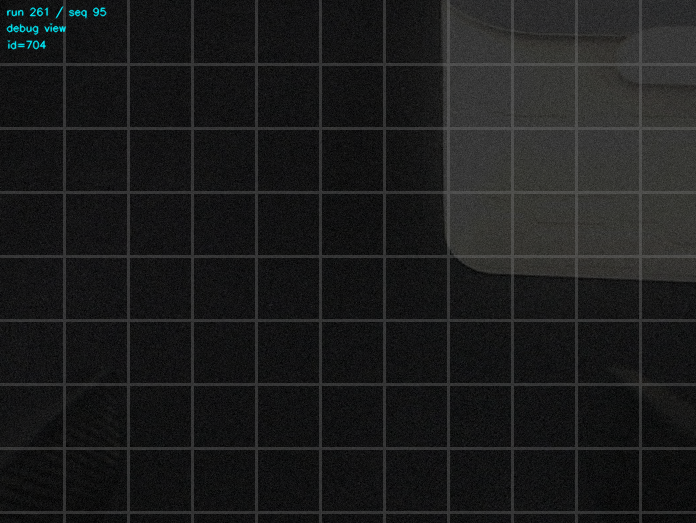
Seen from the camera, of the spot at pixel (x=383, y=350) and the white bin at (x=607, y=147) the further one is the spot at pixel (x=383, y=350).
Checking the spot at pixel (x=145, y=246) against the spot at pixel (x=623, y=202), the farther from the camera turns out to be the spot at pixel (x=145, y=246).
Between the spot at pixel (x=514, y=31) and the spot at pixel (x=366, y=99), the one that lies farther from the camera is the spot at pixel (x=366, y=99).
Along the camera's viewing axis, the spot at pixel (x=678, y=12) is 25.9 centimetres out.
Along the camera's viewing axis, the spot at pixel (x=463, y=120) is 33.3 centimetres out.
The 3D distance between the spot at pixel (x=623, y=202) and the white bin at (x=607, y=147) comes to 4.6 centimetres.
